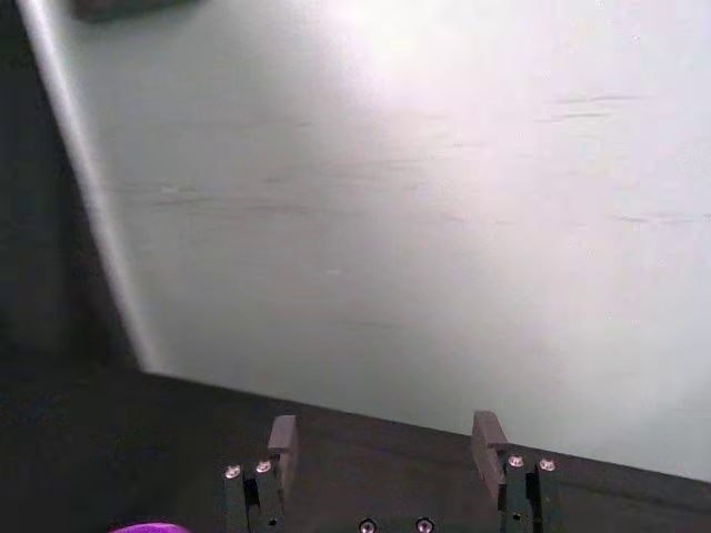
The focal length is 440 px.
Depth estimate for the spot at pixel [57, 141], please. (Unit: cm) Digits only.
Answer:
74.7
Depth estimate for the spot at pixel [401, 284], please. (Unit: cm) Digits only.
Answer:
68.3
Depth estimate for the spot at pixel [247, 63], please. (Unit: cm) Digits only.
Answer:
66.7
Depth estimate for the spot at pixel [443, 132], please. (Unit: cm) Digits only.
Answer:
59.3
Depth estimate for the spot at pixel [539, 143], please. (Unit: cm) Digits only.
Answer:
55.4
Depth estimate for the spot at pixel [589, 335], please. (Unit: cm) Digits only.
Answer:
60.3
